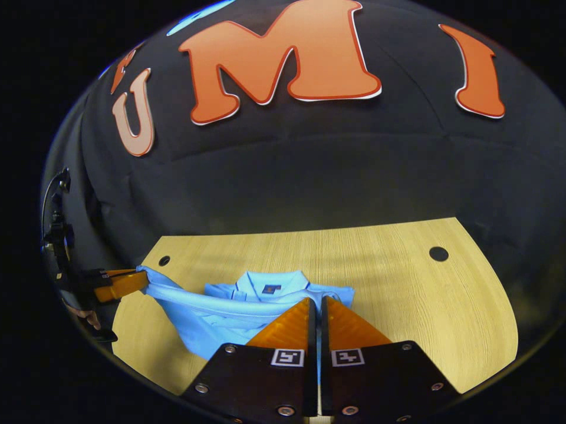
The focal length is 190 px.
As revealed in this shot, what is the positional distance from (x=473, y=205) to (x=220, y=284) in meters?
0.695

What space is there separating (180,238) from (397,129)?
74.1 cm

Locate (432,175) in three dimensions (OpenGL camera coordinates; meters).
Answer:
(0.308, 0.092, -0.298)

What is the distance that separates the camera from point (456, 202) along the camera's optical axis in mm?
328

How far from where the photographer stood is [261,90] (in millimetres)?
254

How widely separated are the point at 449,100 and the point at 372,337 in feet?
1.302

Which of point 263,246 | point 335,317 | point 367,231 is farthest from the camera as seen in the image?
point 263,246

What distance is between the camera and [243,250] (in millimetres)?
502

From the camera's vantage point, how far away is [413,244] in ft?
1.203

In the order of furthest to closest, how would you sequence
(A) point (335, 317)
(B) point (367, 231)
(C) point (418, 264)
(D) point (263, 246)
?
(D) point (263, 246)
(B) point (367, 231)
(C) point (418, 264)
(A) point (335, 317)

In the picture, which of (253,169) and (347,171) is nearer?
(347,171)

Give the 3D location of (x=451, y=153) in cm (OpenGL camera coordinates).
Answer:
(32.6, 13.9, -24.6)

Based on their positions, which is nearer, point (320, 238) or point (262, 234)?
point (320, 238)

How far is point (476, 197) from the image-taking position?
0.956 feet

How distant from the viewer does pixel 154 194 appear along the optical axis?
50.8cm

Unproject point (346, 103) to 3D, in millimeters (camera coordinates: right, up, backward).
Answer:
(94, 200, -246)

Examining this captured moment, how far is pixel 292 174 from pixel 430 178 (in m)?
0.299

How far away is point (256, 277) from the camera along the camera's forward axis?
1.336 ft

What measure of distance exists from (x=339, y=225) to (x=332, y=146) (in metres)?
0.245

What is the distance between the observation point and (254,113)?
0.289m

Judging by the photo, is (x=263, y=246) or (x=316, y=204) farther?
(x=263, y=246)

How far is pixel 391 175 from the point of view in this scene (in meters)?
0.327

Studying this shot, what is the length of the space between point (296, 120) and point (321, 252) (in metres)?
0.330
